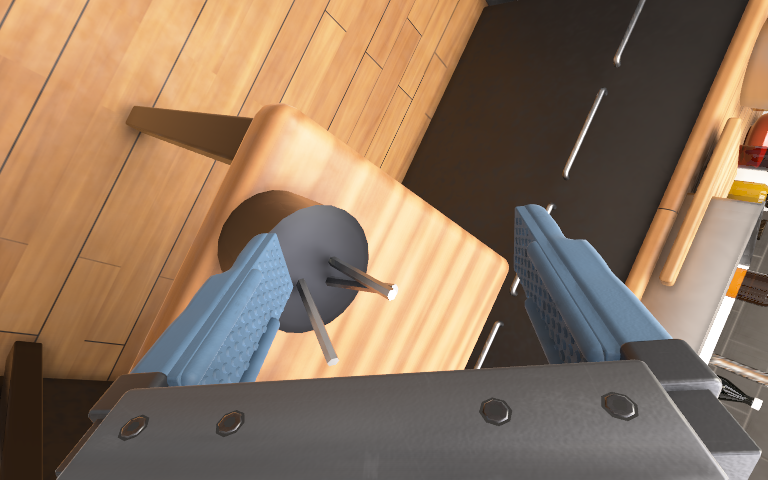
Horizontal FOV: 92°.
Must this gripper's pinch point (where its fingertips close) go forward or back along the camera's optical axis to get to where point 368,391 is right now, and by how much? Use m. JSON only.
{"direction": "back", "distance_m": 0.090}

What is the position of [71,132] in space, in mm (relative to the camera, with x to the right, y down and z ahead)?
(-682, -235, 811)

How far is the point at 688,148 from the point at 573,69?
1.487 feet

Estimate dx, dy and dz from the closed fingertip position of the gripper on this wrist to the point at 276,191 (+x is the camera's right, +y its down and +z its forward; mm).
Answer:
(-96, -45, 164)

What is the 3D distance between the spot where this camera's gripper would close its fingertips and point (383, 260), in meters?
0.28

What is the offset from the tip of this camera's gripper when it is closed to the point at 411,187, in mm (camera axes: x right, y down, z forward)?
(103, -209, 1301)

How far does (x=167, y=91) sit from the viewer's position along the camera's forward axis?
90.4 cm

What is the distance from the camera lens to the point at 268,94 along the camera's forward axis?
106.4cm

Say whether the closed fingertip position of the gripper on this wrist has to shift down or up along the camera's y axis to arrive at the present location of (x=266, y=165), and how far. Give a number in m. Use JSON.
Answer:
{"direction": "up", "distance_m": 0.067}

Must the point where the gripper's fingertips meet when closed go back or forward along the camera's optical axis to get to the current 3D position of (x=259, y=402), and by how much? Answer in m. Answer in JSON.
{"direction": "back", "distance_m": 0.089}

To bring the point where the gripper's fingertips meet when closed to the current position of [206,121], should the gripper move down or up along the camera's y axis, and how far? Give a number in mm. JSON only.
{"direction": "up", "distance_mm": 154}

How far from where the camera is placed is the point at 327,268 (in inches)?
11.39

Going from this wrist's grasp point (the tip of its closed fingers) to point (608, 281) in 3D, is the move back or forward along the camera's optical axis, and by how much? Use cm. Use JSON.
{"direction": "back", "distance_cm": 5.9}

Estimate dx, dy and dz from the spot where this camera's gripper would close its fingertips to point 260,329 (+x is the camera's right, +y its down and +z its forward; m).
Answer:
(-0.048, 0.027, -0.023)

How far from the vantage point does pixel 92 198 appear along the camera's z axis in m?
0.87

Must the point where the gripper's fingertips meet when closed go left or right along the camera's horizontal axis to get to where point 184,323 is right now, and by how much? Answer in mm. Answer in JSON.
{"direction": "left", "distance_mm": 61}

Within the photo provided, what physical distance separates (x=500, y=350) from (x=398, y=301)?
67.0 cm

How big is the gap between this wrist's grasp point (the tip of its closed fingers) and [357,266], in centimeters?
15.9

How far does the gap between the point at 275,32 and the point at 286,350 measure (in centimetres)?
96.8

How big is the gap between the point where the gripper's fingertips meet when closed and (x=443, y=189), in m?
1.23
